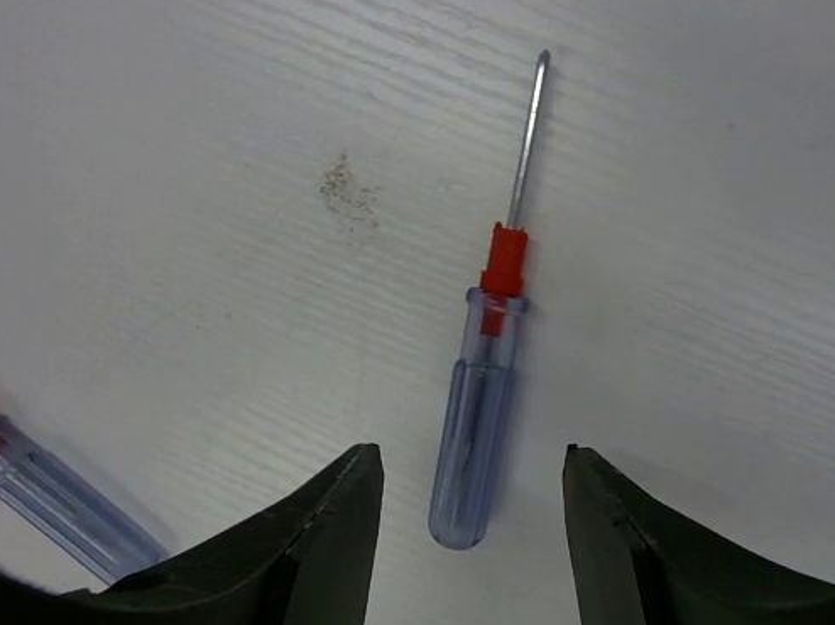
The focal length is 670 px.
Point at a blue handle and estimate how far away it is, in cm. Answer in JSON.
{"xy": [480, 394], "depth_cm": 16.9}
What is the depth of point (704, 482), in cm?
17.5
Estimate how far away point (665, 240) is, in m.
0.164
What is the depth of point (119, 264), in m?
0.183
